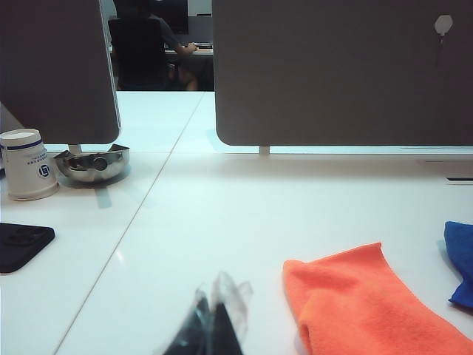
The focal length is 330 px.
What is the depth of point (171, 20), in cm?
385.2
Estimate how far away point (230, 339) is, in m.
0.08
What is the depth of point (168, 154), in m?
0.72
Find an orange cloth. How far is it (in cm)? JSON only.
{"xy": [353, 308], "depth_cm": 30.7}
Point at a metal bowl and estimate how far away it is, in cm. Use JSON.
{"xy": [84, 166], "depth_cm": 55.4}
